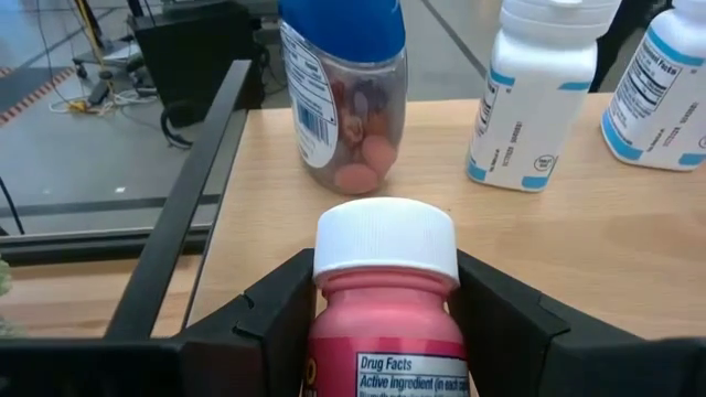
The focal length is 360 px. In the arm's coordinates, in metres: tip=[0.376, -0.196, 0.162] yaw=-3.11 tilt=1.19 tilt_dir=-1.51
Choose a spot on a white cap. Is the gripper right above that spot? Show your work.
White cap: pixel (385, 236)
Where the gripper would land: (385, 304)
Error right in the image ≈ 0.000 m
Error up in the image ≈ -0.015 m, ignoring height (the point only appears above the landing spot because of the viewpoint)
Image right, in the arm's axes = (cos(yaw), sin(yaw)) = (cos(-3.11), sin(-3.11)) = (-1.000, -0.032)
Image up, in the arm's axes = (-sin(yaw), cos(yaw)) = (0.032, -1.000)
Move = error right · image right + error up · image up = 0.000 · (-1.000, -0.032) + (-0.015) · (0.032, -1.000) = (0.000, 0.015) m
Goal = tip + move = (0.376, -0.196) + (0.000, 0.015) = (0.376, -0.181) m
Length of the move = √(0.000² + 0.015²) = 0.015 m
Lined up (within 0.02 m)? 0.015 < 0.02, so yes
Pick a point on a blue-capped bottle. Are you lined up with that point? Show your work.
Blue-capped bottle: pixel (348, 89)
Where the gripper would land: (385, 304)
Error right in the image ≈ -0.008 m
Error up in the image ≈ 0.054 m
Image right, in the arm's axes = (cos(yaw), sin(yaw)) = (cos(-3.11), sin(-3.11)) = (-1.000, -0.032)
Image up, in the arm's axes = (-sin(yaw), cos(yaw)) = (0.032, -1.000)
Move = error right · image right + error up · image up = -0.008 · (-1.000, -0.032) + 0.054 · (0.032, -1.000) = (0.010, -0.054) m
Goal = tip + move = (0.376, -0.196) + (0.010, -0.054) = (0.386, -0.250) m
Length of the move = √(0.010² + (-0.054)²) = 0.055 m
Lined up (within 0.02 m)? 0.055 ≥ 0.02, so no
